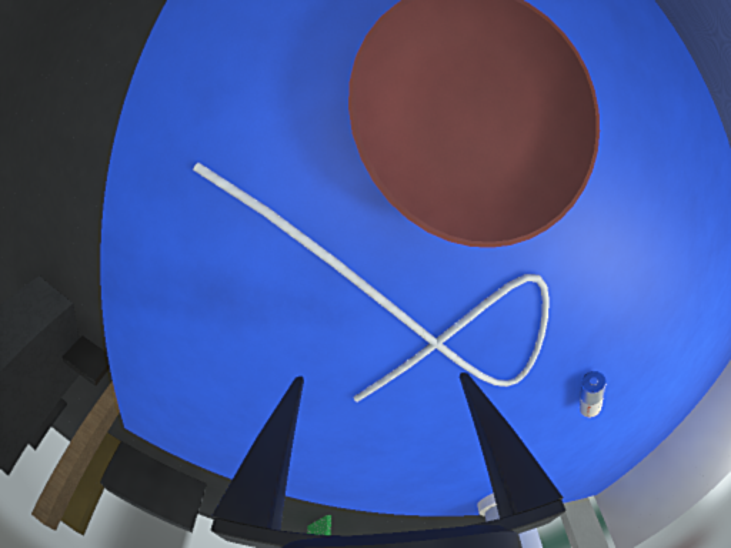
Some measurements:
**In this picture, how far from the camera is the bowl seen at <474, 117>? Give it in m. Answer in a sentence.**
Relative to the camera, the bowl seen at <474, 117> sits at a depth of 0.124 metres.

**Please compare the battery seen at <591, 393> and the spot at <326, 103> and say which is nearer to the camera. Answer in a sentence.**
In the comparison between the battery seen at <591, 393> and the spot at <326, 103>, the closer to the camera is the spot at <326, 103>.

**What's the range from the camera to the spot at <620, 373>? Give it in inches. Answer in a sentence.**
From the viewpoint of this photo, the spot at <620, 373> is 8.8 inches away.

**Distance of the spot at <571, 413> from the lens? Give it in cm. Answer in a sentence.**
The distance between the lens and the spot at <571, 413> is 24.4 centimetres.

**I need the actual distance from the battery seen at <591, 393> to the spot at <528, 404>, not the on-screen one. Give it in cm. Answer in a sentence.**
As the crow flies, the battery seen at <591, 393> to the spot at <528, 404> is 6.3 centimetres.

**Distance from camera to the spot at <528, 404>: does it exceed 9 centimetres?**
Yep

